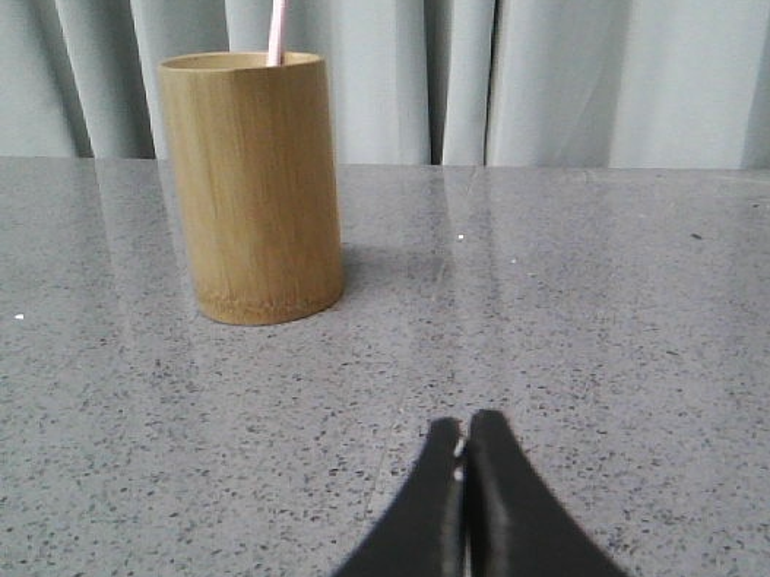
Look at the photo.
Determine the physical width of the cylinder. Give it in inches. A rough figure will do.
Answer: 3 in
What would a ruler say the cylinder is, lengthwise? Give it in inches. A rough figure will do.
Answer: 6 in
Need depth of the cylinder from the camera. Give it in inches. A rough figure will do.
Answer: 13 in
